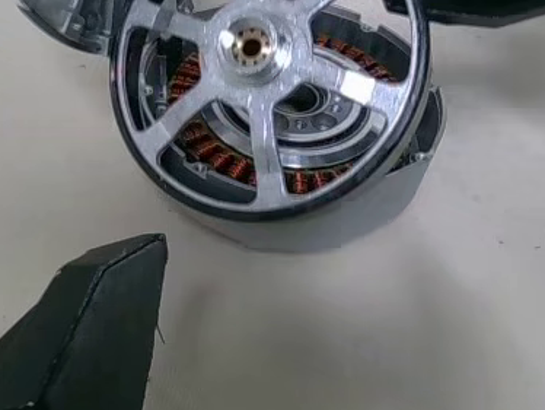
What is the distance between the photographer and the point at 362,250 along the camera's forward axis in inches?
6.15

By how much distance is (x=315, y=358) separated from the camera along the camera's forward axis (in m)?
0.139

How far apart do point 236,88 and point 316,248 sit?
53 millimetres

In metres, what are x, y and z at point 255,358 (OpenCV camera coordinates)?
(-0.004, 0.036, 0.138)

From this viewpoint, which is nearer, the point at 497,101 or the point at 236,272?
the point at 236,272

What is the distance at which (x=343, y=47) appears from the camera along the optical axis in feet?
0.529

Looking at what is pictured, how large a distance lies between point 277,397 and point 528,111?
0.128m

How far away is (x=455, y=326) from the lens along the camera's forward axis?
0.481 ft

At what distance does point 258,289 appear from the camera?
5.76 inches

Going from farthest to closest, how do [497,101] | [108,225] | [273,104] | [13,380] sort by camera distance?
[497,101], [108,225], [273,104], [13,380]

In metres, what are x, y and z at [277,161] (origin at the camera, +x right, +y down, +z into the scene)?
(0.001, -0.009, 0.125)

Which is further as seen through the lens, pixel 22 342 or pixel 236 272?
pixel 236 272

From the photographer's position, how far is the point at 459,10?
120 mm

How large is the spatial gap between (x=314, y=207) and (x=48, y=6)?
6.9 centimetres

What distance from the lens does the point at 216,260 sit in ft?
0.487

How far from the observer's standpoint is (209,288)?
0.145 m

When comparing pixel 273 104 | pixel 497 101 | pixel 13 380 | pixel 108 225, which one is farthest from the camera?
pixel 497 101

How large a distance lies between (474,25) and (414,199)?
0.057 metres

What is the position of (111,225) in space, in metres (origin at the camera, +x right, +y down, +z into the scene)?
(-0.041, 0.005, 0.151)

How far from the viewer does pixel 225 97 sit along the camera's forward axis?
12.5 centimetres

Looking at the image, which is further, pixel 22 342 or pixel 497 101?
pixel 497 101

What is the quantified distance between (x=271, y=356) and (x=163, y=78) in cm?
7.1

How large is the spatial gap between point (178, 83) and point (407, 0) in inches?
2.28
